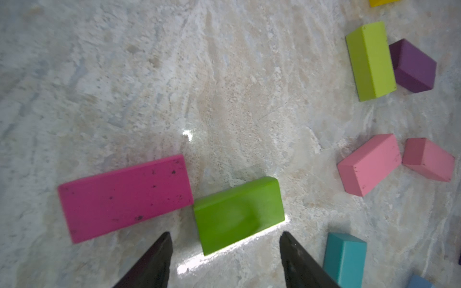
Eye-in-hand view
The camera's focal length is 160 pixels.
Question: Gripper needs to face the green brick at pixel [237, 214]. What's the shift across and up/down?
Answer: right 0.007 m / up 0.005 m

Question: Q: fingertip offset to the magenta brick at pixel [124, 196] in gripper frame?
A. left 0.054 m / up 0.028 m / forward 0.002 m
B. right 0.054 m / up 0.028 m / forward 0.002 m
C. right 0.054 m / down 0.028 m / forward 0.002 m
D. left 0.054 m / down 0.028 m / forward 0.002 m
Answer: A

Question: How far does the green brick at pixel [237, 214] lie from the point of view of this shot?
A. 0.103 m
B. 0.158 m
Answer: A

